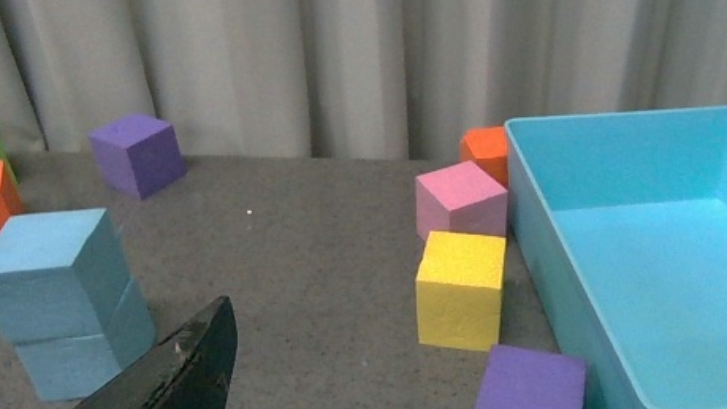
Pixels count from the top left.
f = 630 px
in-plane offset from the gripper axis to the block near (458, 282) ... right by 10 mm, then down by 209 mm
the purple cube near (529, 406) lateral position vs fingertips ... right by 46 mm
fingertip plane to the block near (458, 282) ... 257 mm
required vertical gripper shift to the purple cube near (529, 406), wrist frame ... down by 215 mm
